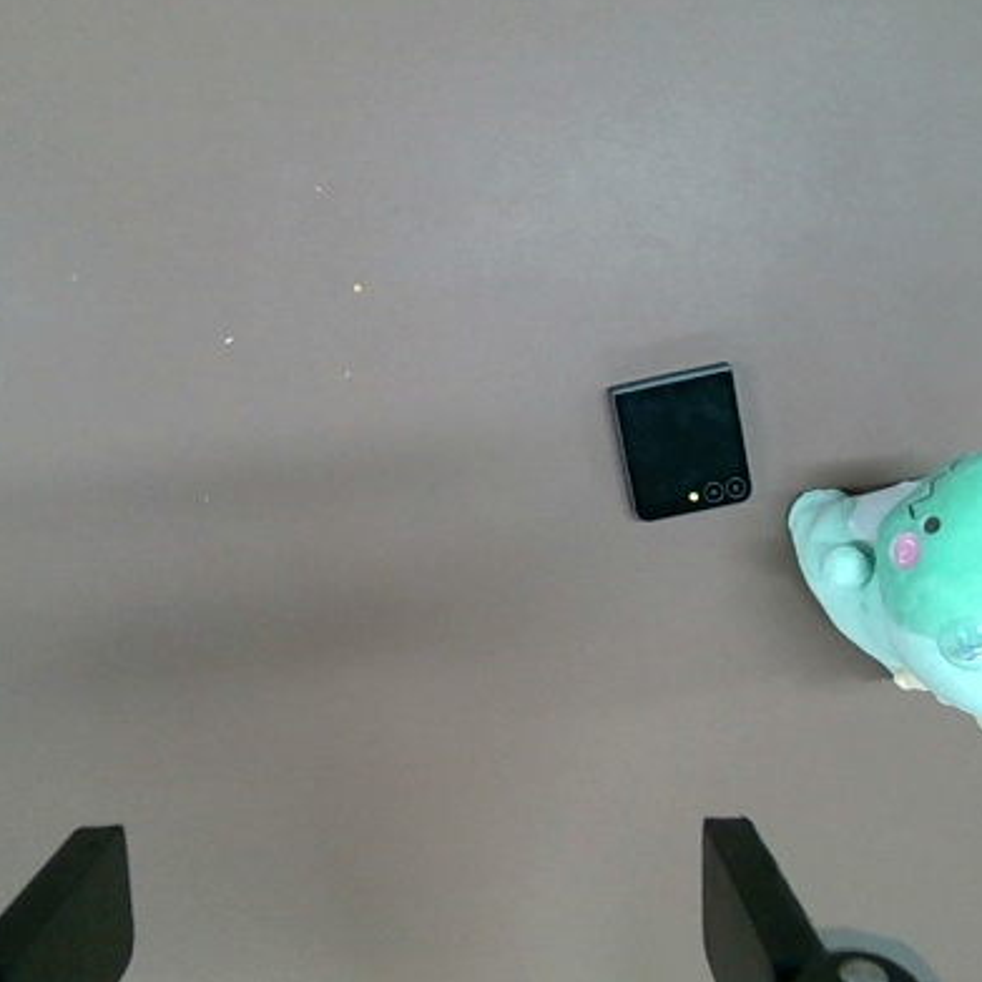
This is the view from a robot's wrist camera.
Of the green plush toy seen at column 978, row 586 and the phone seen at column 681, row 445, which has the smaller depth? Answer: The green plush toy.
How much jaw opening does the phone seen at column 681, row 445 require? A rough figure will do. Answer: About 3 inches.
